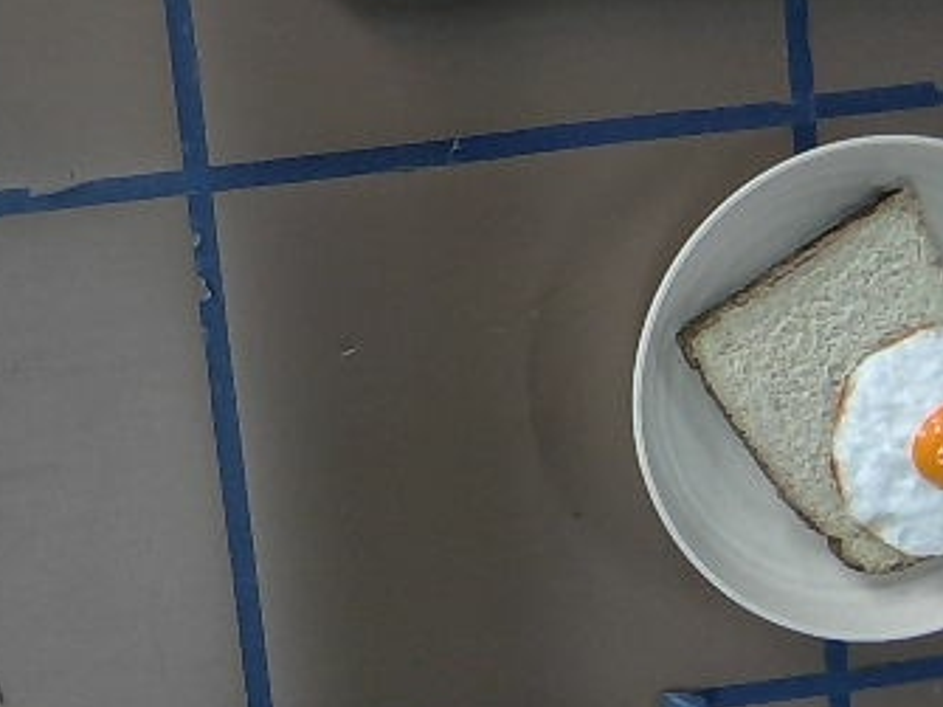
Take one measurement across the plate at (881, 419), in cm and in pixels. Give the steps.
True size ≈ 20.1 cm
Endpoints: (881, 136), (881, 640)
Apparent size = 640 − 136 = 504 px
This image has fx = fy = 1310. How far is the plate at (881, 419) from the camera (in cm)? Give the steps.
Distance from the camera = focal length × true size / apparent size = 1310 × 20.1 / 504 = 52.2 cm
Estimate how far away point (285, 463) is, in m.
0.521
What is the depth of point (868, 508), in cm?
51.3
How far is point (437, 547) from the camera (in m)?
0.529
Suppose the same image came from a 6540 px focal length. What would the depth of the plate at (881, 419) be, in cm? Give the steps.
Distance from the camera = focal length × true size / apparent size = 6540 × 20.1 / 504 = 260.8 cm
